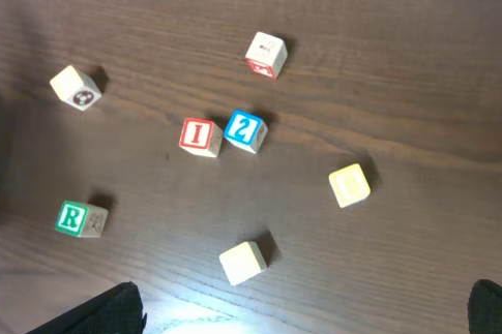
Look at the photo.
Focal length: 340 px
Question for the scene: gripper goes 52 centimeters ahead in its facing direction — is the red-and-white block near (201, 140) still beyond it? -> no
sideways and vertical correction to aim the gripper at the cube near (267, 51)? Report lengths in centimetres. Round it. -> left 3 centimeters, then up 5 centimeters
remaining end effector advance to the cube near (267, 51)? Report lengths in centimetres. Round it. -> 29 centimeters
Where does the red-and-white block near (201, 140) sit laterally compared with the fingertips? Report lengths in centimetres. Round it. -> left 10 centimeters
